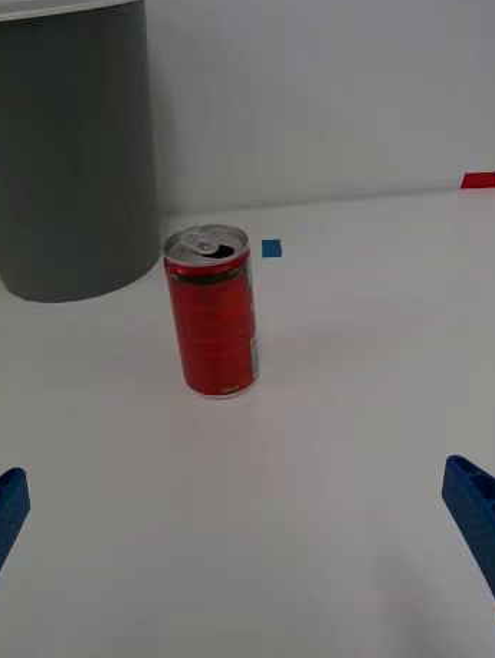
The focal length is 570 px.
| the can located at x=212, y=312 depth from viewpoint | 13.0 in |
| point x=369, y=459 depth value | 12.6 in |
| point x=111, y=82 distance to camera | 16.2 in |
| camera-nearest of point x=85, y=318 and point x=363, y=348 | point x=363, y=348 |
